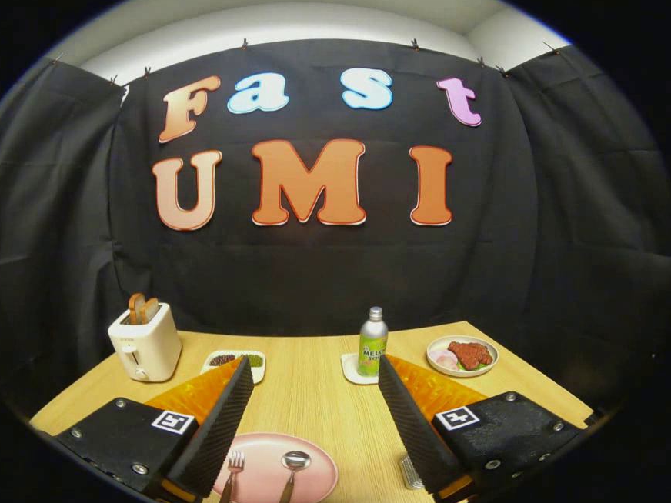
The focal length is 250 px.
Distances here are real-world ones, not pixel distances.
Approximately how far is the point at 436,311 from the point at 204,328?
862 mm

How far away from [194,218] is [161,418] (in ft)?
2.715

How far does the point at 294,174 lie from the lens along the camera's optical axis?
0.746m

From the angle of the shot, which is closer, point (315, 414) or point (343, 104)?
point (315, 414)

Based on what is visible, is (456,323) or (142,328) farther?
(456,323)

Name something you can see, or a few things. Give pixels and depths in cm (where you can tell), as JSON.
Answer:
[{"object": "pink plate", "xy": [320, 470]}, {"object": "bench", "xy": [308, 385], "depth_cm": 47.4}]

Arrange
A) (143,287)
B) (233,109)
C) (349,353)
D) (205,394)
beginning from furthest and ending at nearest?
(143,287) → (233,109) → (349,353) → (205,394)

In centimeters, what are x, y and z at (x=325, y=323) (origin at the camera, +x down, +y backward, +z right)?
(27.8, -81.8, -3.2)

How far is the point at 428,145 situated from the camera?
2.507 ft

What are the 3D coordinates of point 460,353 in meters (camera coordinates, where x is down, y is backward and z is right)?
(0.288, -0.530, 0.320)

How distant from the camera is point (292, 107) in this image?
713 millimetres

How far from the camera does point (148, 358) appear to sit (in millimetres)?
371

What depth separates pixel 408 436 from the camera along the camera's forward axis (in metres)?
0.076

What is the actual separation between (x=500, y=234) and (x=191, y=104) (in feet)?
4.283

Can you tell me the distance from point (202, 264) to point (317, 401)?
619mm

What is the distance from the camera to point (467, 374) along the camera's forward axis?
0.445m

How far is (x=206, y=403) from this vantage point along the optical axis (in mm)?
80

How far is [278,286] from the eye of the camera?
2.596 feet
